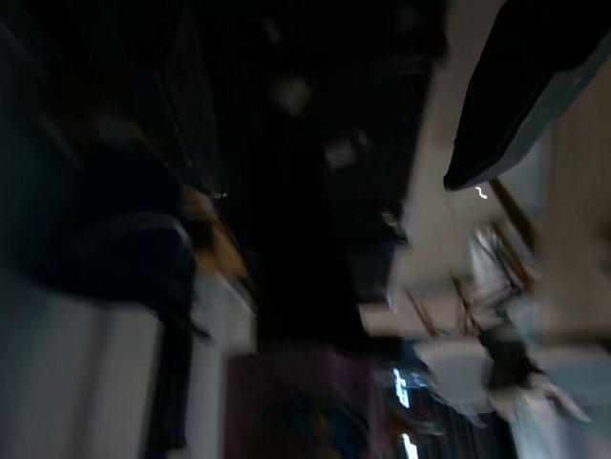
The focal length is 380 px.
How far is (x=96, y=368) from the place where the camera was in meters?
0.993

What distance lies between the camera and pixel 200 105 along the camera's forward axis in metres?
0.084

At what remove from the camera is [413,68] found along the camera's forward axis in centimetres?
80.1

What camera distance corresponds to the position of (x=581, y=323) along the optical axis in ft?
3.247

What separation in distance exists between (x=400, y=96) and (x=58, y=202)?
2.713 ft

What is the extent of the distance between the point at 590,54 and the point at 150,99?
7.7 centimetres

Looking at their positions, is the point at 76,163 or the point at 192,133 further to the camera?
the point at 76,163

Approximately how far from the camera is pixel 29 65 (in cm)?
78.3

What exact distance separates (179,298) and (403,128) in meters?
0.645

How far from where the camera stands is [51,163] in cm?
87.5

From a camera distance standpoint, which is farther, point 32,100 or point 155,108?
point 32,100

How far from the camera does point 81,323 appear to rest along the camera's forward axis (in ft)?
3.134

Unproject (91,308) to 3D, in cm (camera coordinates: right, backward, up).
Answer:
(-56.5, -98.7, -19.1)

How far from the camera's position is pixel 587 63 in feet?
0.208

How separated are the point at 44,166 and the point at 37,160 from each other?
0.070 ft

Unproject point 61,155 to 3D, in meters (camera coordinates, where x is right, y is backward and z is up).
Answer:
(-0.582, -0.892, 0.191)

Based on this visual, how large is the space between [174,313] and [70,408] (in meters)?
0.350

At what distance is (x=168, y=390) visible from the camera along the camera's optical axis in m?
1.174

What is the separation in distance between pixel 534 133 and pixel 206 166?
2.84 inches

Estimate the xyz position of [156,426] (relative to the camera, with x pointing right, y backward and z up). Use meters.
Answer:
(-0.456, -1.141, -0.582)

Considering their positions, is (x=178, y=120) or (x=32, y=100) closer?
(x=178, y=120)
